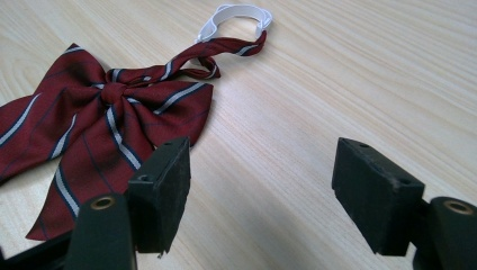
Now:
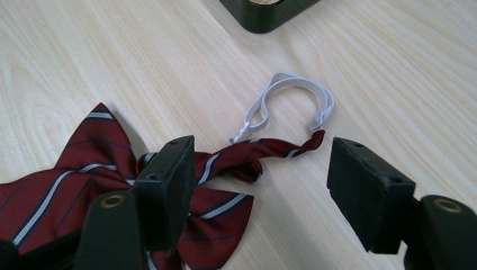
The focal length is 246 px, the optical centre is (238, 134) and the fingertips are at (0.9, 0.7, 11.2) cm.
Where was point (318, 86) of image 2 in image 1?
[256, 7]
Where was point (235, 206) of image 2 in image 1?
[196, 90]
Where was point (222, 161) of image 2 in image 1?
[180, 58]
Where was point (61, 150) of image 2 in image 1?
[37, 84]
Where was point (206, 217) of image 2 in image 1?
[169, 103]
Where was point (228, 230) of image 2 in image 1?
[192, 110]
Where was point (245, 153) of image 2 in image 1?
[200, 49]
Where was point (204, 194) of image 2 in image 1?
[164, 85]
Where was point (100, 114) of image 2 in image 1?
[73, 49]
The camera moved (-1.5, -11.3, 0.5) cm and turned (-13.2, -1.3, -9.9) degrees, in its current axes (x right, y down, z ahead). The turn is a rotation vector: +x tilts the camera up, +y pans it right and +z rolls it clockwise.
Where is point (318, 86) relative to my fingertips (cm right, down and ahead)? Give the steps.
In image 1: (256, 7)
Lens distortion: small
With the camera's turn undone = (256, 7) rotated by (13.2, 1.3, 9.9) degrees = (296, -70)
Parallax in y = -70 - 86 = -156 px
Pixels from centre = -70 - 134 = -204 px
Depth = (focal length * move down - pixels from centre * move ahead) / parallax = (246 * (-11.3) - (-204) * 0.5) / (-156) = (-2779.8 - (-102)) / (-156) = -2677.8 / (-156) = 17.2 cm
Right of the camera = (x - centre x) * depth / focal length = (318 - 238) * 17.2 / 246 = 5.6 cm
Down from the camera = (y - centre y) * depth / focal length = (86 - 134) * 17.2 / 246 = -3.4 cm
Offset = (right, down, depth) - fingertips = (5.6, -3.4, 17.2) - (0.9, 0.7, 11.2) = (4.7, -4.1, 6.0) cm
Between the fingers? no
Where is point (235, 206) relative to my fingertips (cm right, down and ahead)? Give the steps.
In image 1: (196, 90)
Lens distortion: small
With the camera's turn undone = (196, 90) rotated by (13.2, 1.3, 9.9) degrees = (213, 22)
Parallax in y = 22 - 206 = -184 px
Pixels from centre = 22 - 134 = -112 px
Depth = (focal length * move down - pixels from centre * move ahead) / parallax = (246 * (-11.3) - (-112) * 0.5) / (-184) = (-2779.8 - (-56)) / (-184) = -2723.8 / (-184) = 14.8 cm
Right of the camera = (x - centre x) * depth / focal length = (235 - 238) * 14.8 / 246 = -0.2 cm
Down from the camera = (y - centre y) * depth / focal length = (206 - 134) * 14.8 / 246 = 4.3 cm
Offset = (right, down, depth) - fingertips = (-0.2, 4.3, 14.8) - (0.9, 0.7, 11.2) = (-1.1, 3.6, 3.6) cm
Between the fingers? no
